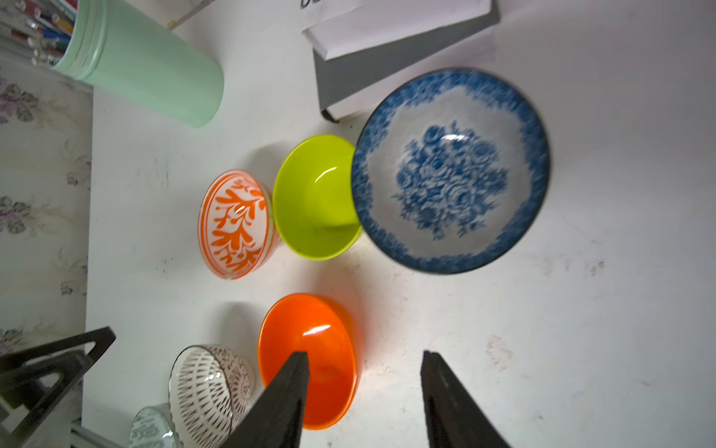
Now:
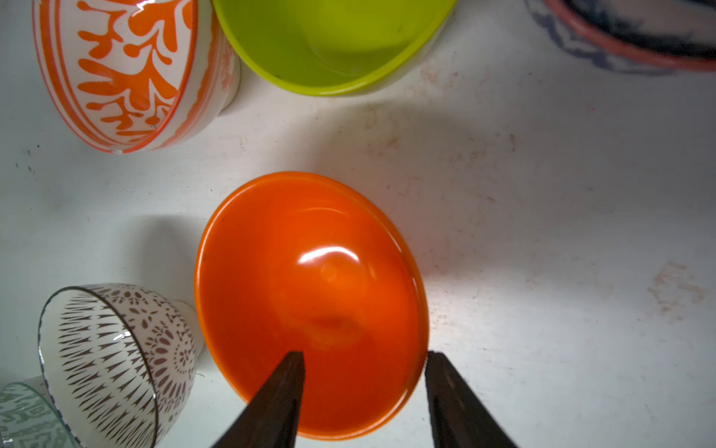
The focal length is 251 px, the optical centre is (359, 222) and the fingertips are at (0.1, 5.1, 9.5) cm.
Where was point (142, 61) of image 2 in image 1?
[237, 225]
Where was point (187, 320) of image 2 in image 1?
[247, 367]
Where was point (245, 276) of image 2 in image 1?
[281, 340]
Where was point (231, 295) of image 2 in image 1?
[273, 350]
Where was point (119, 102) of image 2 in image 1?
[226, 248]
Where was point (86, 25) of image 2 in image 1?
[217, 215]
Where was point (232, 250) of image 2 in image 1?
[277, 328]
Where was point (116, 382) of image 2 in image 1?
[202, 409]
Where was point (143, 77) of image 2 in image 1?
[237, 233]
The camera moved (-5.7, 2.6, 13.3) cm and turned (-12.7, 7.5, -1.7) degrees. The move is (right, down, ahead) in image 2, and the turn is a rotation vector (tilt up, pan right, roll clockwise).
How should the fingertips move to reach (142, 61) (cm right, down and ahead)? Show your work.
Match in image 1: (237, 225)
Lens distortion: small, but non-square pixels can throw off triangulation
Depth by eye ≈ 15.9 cm
Right of the camera ≈ -13.8 cm
Down from the camera ≈ -9.6 cm
Offset = (right, down, depth) - fingertips = (-13.8, -9.6, 15.9) - (0.1, 5.1, 9.5) = (-13.9, -14.7, 6.4) cm
Between the fingers? no
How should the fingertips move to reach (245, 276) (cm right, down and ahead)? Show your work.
Match in image 1: (281, 340)
Lens distortion: small
With the camera's turn undone = (281, 340) rotated by (12.7, -7.5, 1.7) degrees = (248, 279)
Shift in x = 248 - 245 = 3 px, too small to triangulate
Depth by eye ≈ 13.2 cm
Right of the camera ≈ -6.0 cm
Down from the camera ≈ 2.6 cm
Offset = (right, down, depth) - fingertips = (-6.0, 2.6, 13.2) - (0.1, 5.1, 9.5) = (-6.1, -2.5, 3.7) cm
Between the fingers? no
